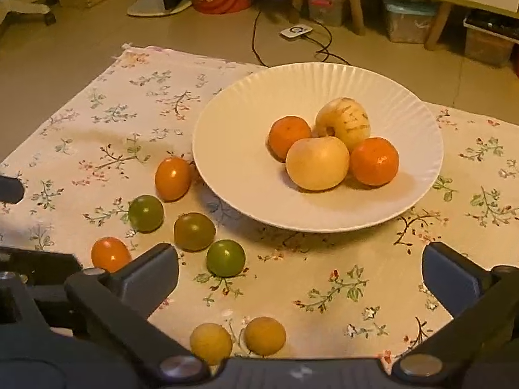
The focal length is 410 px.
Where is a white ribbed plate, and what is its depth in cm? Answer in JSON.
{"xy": [235, 163], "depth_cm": 33.5}
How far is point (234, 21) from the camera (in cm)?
130.9
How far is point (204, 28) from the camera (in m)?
1.296
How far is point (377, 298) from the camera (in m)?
0.260
